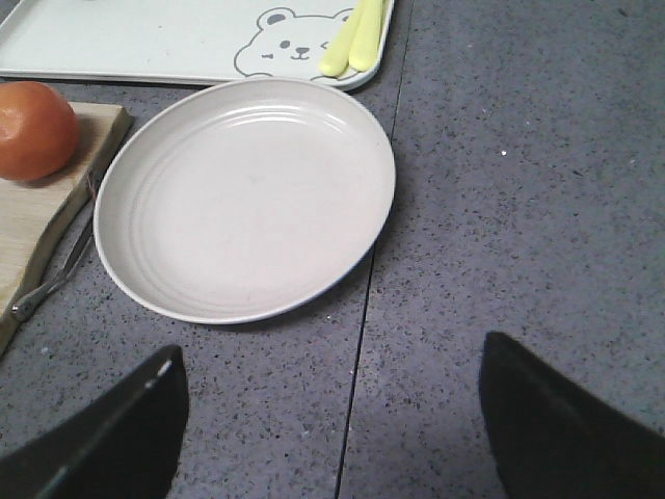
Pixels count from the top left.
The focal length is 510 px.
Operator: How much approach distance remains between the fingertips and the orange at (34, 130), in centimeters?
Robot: About 25.1 centimeters.
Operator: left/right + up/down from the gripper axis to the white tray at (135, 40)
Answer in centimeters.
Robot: 17.7 centimeters to the left and 7.6 centimeters up.
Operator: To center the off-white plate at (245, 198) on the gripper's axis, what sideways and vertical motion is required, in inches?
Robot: 2.3 inches to the left and 1.0 inches down.
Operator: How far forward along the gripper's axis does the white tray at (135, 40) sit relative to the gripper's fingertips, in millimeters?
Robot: About 406 millimeters.
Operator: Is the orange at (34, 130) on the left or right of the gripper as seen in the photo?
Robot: Left.
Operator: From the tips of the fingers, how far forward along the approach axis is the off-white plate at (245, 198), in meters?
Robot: About 0.239 meters.
